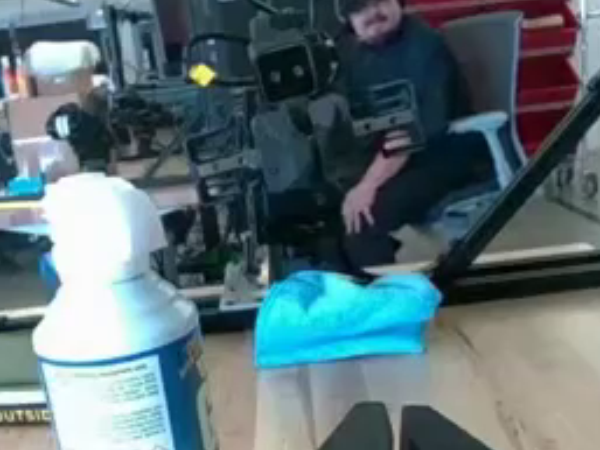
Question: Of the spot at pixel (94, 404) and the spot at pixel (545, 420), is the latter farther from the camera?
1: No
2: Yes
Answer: 2: Yes

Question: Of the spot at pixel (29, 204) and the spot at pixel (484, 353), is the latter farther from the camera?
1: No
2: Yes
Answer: 1: No

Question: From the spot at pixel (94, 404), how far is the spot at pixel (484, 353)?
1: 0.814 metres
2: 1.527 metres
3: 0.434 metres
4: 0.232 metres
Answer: 3: 0.434 metres

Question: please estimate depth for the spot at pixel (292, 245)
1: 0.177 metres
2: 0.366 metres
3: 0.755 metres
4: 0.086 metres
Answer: 3: 0.755 metres

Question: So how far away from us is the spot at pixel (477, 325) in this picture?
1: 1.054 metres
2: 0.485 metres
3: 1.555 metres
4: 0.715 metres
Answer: 4: 0.715 metres

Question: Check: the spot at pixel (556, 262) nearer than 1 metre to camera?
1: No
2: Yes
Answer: 2: Yes

